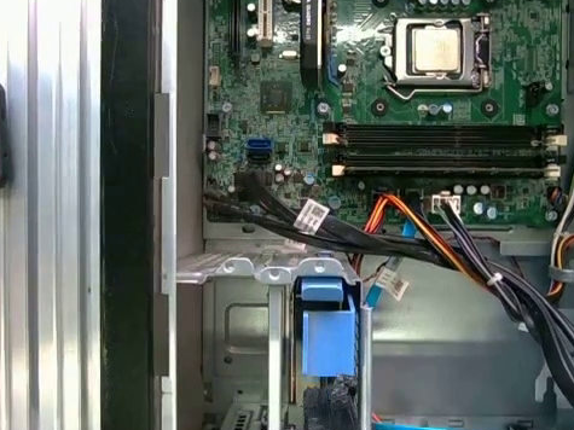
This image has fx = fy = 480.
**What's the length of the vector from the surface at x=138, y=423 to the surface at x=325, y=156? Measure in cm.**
19.6 cm

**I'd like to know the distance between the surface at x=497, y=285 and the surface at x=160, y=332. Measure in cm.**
18.8 cm

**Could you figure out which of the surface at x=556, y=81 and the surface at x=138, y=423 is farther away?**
the surface at x=556, y=81

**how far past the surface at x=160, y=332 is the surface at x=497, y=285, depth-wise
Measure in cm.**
8.6 cm

